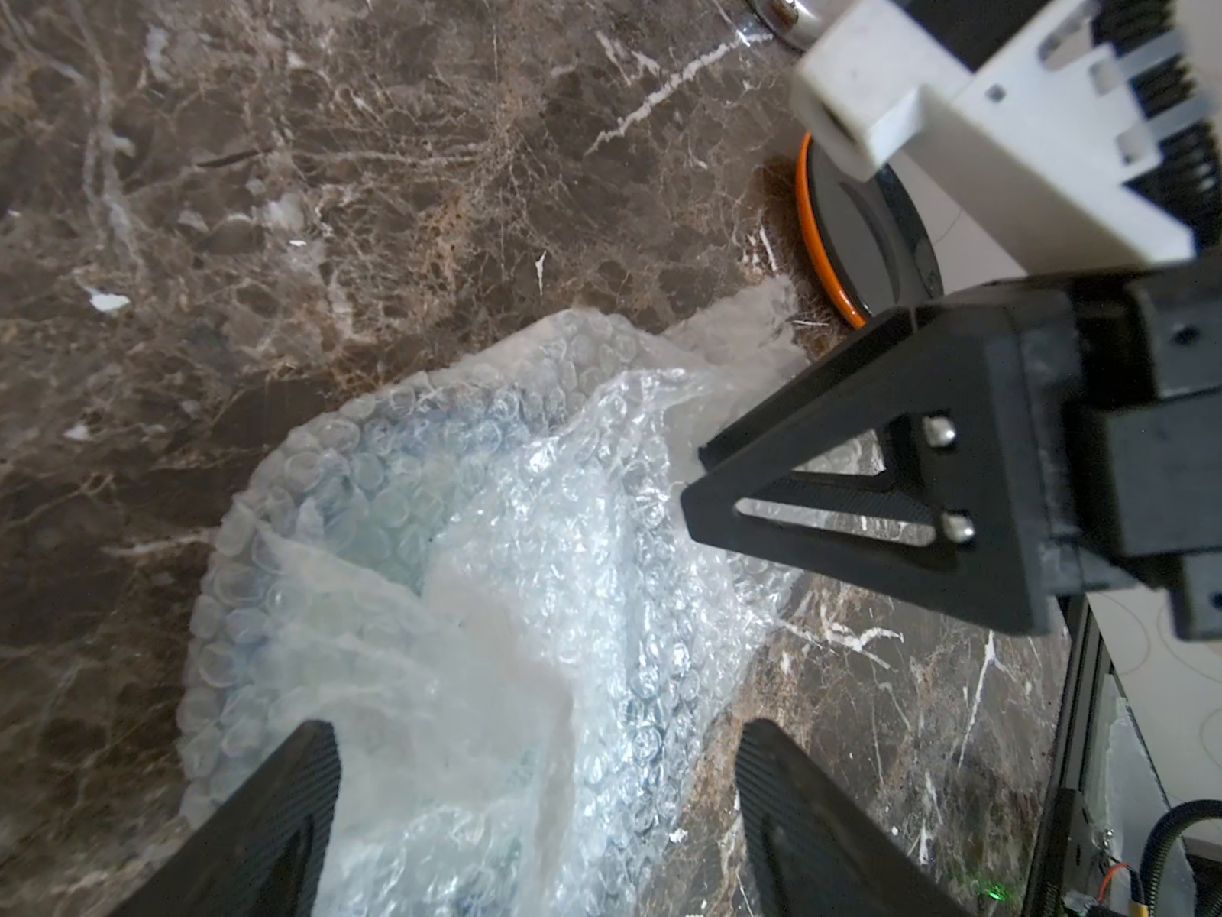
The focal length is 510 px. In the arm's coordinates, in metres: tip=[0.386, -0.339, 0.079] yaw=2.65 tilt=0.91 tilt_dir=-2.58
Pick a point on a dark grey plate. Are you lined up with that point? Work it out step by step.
Dark grey plate: at (863, 230)
Where the gripper would land if lowered straight down: (416, 704)
Error right in the image ~ 0.286 m
Error up in the image ~ 0.255 m
Image right, in the arm's axes = (cos(yaw), sin(yaw)) = (cos(2.65), sin(2.65)) = (-0.882, 0.472)
Image up, in the arm's axes = (-sin(yaw), cos(yaw)) = (-0.472, -0.882)
Move = error right * image right + error up * image up = 0.286 * (-0.882, 0.472) + 0.255 * (-0.472, -0.882) = (-0.373, -0.090) m
New position = tip + move = (0.386, -0.339) + (-0.373, -0.090) = (0.013, -0.429) m
Distance to move = sqrt((-0.373)**2 + (-0.090)**2) = 0.384 m
Lined up (within 0.02 m)? 0.384 >= 0.02, so no
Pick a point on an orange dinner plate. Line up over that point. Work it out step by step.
Orange dinner plate: at (816, 238)
Where the gripper would land if lowered straight down: (416, 704)
Error right in the image ~ 0.218 m
Error up in the image ~ 0.221 m
Image right, in the arm's axes = (cos(yaw), sin(yaw)) = (cos(2.65), sin(2.65)) = (-0.882, 0.472)
Image up, in the arm's axes = (-sin(yaw), cos(yaw)) = (-0.472, -0.882)
Move = error right * image right + error up * image up = 0.218 * (-0.882, 0.472) + 0.221 * (-0.472, -0.882) = (-0.297, -0.092) m
New position = tip + move = (0.386, -0.339) + (-0.297, -0.092) = (0.089, -0.431) m
Distance to move = sqrt((-0.297)**2 + (-0.092)**2) = 0.311 m
Lined up before moving (within 0.02 m)? 0.311 >= 0.02, so no
